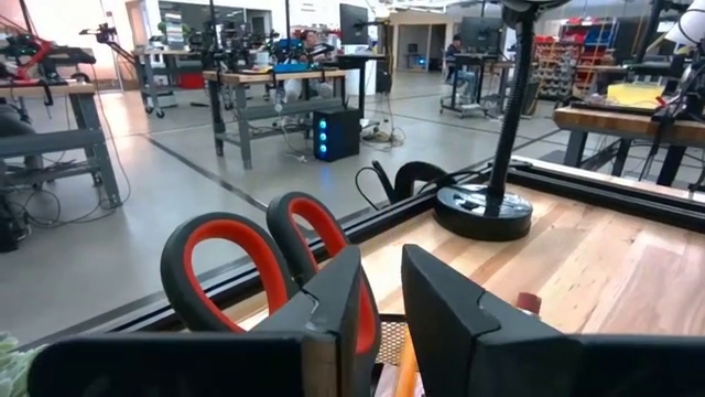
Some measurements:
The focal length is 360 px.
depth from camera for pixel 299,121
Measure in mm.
I'd estimate 4118 millimetres.
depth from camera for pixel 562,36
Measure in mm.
I'd estimate 4852 millimetres.
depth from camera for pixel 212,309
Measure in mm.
I'd estimate 89 millimetres.
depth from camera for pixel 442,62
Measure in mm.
I'd estimate 5778 millimetres.
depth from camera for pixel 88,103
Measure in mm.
I'd estimate 2407 millimetres.
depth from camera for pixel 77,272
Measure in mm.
I'd estimate 1862 millimetres.
